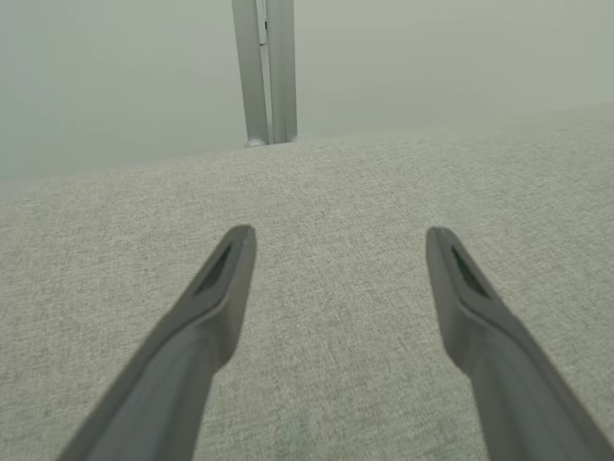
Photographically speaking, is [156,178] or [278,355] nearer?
[278,355]

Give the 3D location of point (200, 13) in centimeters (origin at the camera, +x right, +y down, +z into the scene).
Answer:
(-13.9, -28.7, 55.4)

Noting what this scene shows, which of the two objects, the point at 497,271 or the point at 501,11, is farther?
the point at 501,11

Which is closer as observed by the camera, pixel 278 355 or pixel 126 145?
pixel 278 355

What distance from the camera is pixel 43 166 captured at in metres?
0.603

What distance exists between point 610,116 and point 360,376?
400 millimetres

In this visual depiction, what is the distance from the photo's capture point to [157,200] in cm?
26.6

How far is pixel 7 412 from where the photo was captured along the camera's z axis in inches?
5.96

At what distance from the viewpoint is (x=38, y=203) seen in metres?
0.271

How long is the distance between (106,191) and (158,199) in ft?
0.142

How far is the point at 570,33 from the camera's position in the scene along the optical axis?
719 mm

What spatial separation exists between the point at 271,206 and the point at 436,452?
0.530 ft

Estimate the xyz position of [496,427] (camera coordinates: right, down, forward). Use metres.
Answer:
(0.032, 0.033, 0.070)

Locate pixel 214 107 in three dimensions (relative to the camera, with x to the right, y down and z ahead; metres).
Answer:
(-0.135, -0.183, 0.628)

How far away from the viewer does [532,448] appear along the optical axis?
60 mm

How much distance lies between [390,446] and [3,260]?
0.683 ft

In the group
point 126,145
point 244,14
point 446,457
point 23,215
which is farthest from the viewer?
point 126,145

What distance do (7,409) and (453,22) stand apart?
714mm

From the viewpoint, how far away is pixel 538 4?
0.670 m

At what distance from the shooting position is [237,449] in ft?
0.454

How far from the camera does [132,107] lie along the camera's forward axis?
1.954 ft

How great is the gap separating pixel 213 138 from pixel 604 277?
1.854 feet

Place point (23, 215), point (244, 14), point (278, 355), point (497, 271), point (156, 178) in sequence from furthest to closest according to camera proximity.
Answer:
point (244, 14) → point (156, 178) → point (23, 215) → point (497, 271) → point (278, 355)
